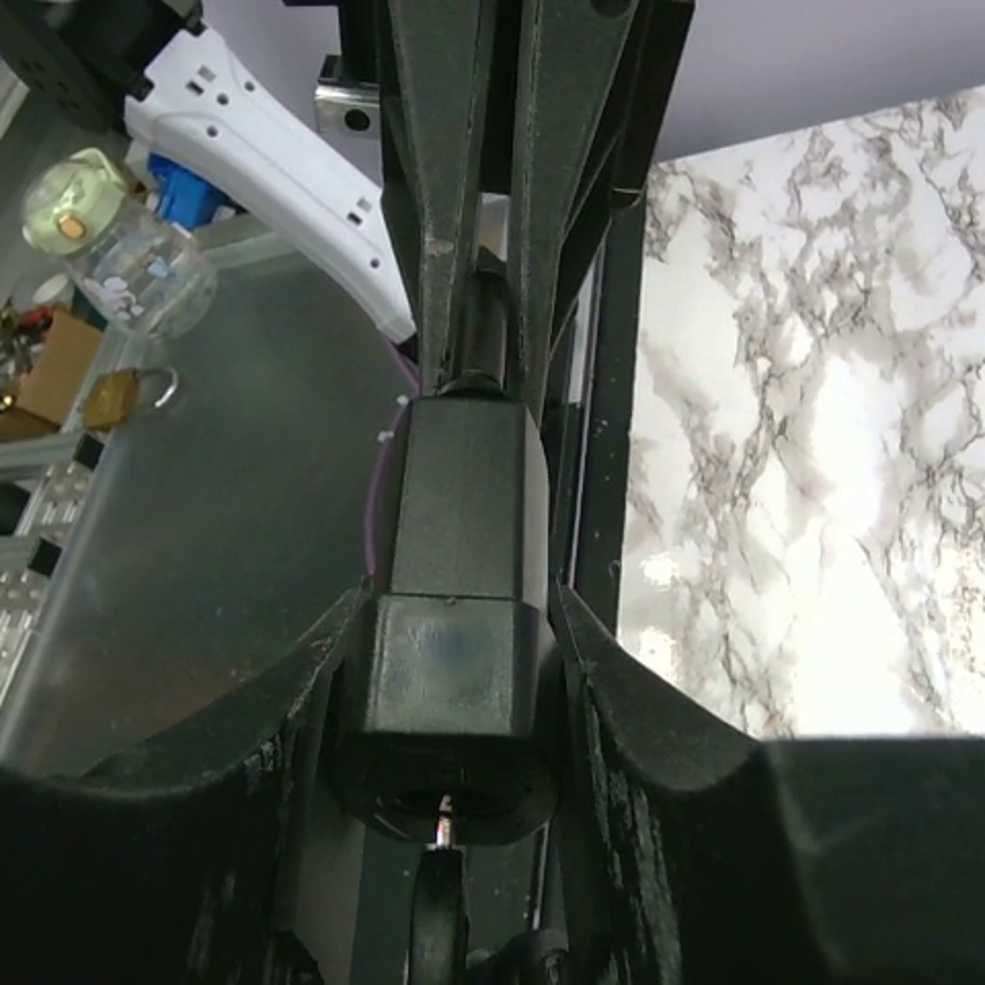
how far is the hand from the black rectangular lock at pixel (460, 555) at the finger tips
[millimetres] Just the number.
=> 46
